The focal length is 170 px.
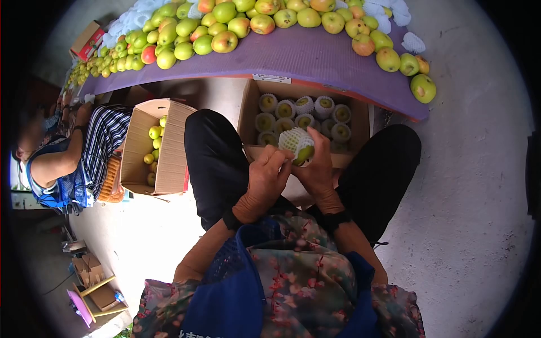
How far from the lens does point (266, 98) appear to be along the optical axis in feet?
2.181

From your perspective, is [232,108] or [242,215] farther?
[232,108]

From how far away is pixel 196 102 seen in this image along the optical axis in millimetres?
823

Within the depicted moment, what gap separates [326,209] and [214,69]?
16.63 inches

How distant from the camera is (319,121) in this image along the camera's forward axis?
2.350ft

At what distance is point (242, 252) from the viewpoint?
0.192 meters

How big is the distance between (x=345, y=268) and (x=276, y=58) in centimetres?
44.0

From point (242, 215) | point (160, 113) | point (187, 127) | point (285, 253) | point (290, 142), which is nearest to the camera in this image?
point (285, 253)

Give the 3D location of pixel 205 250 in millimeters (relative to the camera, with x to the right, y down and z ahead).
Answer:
(-133, 144, 287)

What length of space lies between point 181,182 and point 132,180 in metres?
0.355

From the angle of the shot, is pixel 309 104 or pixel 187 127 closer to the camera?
pixel 187 127

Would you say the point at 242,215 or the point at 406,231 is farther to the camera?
the point at 406,231

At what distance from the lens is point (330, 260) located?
0.663 feet

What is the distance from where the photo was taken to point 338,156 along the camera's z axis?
652mm

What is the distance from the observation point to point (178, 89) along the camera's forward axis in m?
0.831

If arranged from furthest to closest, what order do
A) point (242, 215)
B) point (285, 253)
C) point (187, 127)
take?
point (187, 127) > point (242, 215) > point (285, 253)

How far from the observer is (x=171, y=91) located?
32.85 inches

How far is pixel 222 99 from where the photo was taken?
81.4cm

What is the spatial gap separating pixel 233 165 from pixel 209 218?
5.47 inches

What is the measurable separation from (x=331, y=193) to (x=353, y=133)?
1.298 ft

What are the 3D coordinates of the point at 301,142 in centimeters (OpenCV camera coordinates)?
(4.9, -6.2, 32.5)

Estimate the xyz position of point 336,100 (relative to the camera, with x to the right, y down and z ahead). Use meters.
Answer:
(0.257, -0.317, 0.658)

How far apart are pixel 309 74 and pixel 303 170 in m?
0.212
